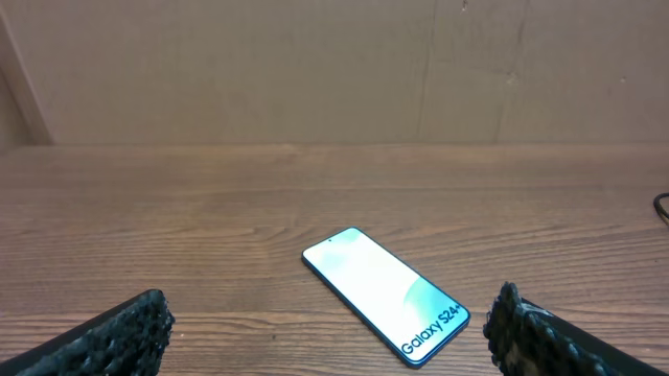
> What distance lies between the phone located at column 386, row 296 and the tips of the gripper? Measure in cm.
22.0 centimetres.
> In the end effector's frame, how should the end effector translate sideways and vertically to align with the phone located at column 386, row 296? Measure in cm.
4.5 centimetres right, then 14.6 centimetres down.
